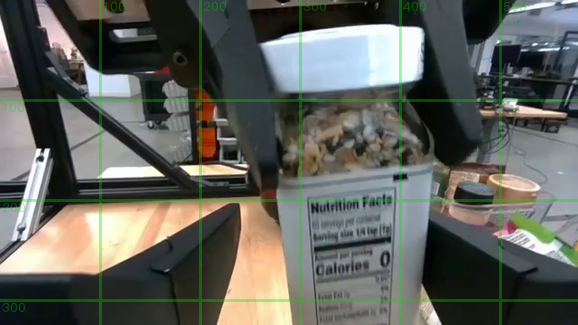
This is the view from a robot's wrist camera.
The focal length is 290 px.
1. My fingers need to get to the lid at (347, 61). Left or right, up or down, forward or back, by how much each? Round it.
0 cm right / 5 cm up / 3 cm back
